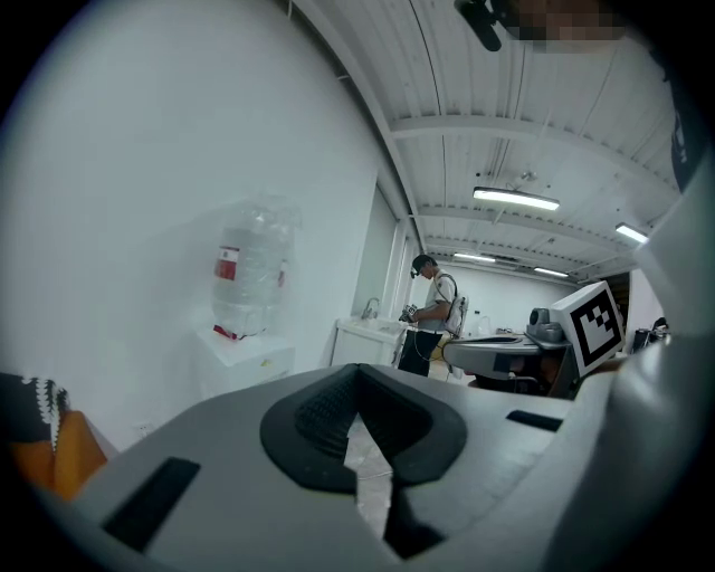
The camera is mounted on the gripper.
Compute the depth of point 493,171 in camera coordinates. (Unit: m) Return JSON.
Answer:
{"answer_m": 1.578}
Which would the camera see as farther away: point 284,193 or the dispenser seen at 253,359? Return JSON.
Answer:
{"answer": "point 284,193"}
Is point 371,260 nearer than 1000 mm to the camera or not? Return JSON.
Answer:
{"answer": false}
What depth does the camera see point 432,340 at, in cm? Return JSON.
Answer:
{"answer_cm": 141.5}
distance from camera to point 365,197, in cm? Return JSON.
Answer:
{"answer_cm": 152.6}
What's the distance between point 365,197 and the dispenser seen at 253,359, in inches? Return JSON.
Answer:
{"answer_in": 62.1}
